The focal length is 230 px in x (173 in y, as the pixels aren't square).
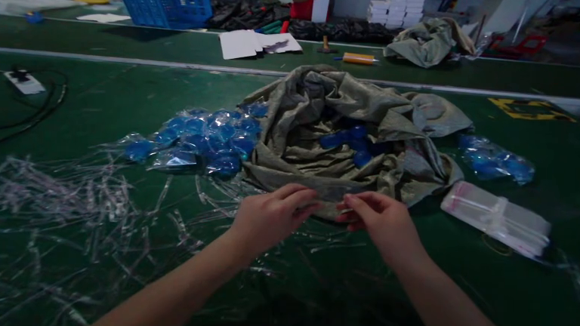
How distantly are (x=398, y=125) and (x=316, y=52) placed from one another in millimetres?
1035

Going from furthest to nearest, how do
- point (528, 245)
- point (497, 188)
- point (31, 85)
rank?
point (31, 85) → point (497, 188) → point (528, 245)

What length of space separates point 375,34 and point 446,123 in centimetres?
125.2

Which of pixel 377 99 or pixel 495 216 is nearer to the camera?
pixel 495 216

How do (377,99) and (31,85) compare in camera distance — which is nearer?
(377,99)

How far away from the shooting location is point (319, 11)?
164.6cm

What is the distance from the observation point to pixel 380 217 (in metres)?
0.304

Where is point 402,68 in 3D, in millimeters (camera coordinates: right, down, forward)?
(617, -685, 1146)

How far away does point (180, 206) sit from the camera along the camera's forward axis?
502 mm

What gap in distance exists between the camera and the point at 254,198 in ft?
1.082

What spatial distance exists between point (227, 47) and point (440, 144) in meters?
1.149

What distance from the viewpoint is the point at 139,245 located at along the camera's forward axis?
452 mm

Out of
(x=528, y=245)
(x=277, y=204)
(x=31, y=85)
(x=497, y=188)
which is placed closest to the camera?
(x=277, y=204)

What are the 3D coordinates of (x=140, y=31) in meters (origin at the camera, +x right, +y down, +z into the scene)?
(-0.920, -1.066, 1.317)

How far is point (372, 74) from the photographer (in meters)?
1.144

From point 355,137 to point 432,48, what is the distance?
1.027 m

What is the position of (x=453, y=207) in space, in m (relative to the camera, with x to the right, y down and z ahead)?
(0.331, 0.116, 0.486)

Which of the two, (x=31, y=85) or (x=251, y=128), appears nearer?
(x=251, y=128)

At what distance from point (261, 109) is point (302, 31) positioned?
3.721ft

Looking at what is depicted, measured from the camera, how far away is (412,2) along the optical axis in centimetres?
148.3

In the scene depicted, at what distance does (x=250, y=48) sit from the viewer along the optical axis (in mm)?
1103

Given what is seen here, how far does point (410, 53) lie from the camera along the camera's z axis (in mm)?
1057

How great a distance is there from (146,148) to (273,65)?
749 mm
